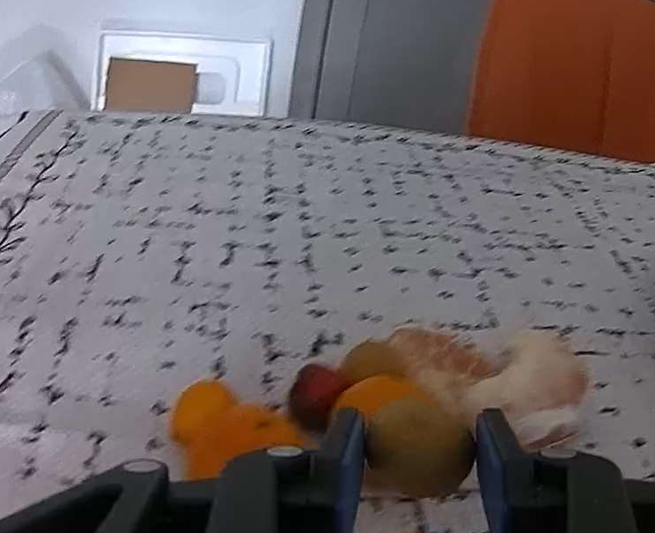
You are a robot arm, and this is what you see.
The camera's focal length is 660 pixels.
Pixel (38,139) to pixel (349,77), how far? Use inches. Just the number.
53.2
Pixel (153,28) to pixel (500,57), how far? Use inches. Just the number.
46.3
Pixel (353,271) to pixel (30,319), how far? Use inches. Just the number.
6.4
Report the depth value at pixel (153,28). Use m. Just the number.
1.610
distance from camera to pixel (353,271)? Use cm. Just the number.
34.0
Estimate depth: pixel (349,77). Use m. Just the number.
1.706
